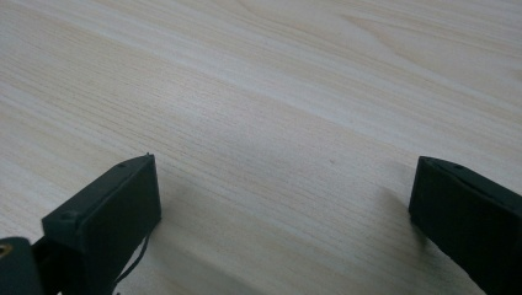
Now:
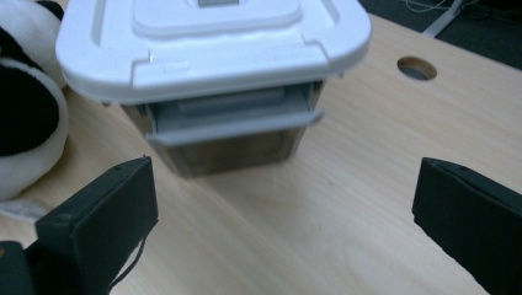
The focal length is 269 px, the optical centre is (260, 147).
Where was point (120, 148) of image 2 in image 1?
out of view
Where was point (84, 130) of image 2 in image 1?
out of view
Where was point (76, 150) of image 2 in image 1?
out of view
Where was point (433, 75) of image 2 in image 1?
out of view
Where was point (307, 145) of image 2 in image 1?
out of view
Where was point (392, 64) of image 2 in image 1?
out of view
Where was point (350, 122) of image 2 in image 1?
out of view
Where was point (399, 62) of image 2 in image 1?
out of view
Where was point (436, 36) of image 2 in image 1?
out of view
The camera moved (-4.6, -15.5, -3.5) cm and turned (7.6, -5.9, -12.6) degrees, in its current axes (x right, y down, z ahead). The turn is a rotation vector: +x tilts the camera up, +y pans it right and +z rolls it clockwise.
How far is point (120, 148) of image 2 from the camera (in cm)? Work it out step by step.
In image 1: out of view, so can't triangulate
Depth ≈ 25.6 cm
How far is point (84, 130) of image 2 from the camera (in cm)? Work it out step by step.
In image 1: out of view, so can't triangulate
Depth ≈ 26.6 cm
